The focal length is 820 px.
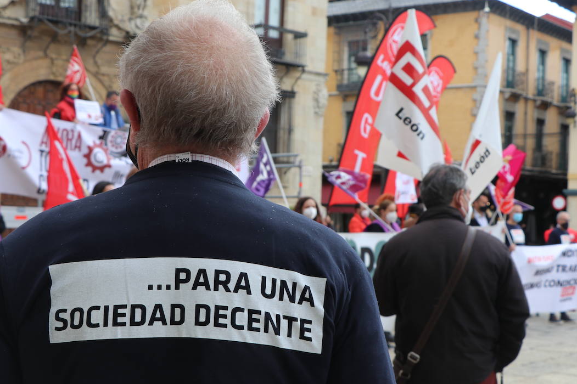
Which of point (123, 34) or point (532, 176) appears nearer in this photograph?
point (123, 34)

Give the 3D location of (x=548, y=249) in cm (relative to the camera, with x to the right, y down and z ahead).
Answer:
(376, 83, 1187)

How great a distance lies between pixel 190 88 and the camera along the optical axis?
1533mm

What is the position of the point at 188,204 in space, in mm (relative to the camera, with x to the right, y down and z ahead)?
(-185, 24, 1518)

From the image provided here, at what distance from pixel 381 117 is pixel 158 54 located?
579 cm

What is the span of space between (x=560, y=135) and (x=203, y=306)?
41.5 metres

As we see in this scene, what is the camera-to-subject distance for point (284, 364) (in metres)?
1.49

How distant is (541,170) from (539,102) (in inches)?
130

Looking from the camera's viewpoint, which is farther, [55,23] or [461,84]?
[461,84]

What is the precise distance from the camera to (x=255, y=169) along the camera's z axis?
37.7 ft

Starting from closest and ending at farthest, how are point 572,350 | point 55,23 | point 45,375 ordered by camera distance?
point 45,375, point 572,350, point 55,23

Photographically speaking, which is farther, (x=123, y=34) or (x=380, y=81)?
(x=123, y=34)

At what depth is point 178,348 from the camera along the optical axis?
4.77ft

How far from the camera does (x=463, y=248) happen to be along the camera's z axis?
157 inches

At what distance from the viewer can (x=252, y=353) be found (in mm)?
1472

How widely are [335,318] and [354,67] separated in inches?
1391

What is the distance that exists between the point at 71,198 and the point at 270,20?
544 inches

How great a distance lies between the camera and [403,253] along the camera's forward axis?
4111 millimetres

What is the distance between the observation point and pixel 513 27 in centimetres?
3710

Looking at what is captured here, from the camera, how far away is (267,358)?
148 centimetres

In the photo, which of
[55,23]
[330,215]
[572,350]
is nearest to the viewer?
[572,350]

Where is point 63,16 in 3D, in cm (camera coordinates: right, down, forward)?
(-451, -353, 1667)

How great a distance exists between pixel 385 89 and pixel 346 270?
6.00 m
